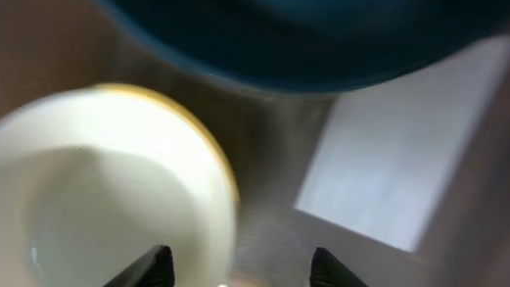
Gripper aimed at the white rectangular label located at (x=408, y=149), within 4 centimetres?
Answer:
No
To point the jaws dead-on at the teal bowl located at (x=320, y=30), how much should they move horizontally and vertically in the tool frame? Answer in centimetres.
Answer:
4.2 right; 6.2 up
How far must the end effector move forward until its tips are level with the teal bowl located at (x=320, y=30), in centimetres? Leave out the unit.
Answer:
10.3
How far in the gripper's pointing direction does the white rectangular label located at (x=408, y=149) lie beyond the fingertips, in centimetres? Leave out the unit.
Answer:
9.5
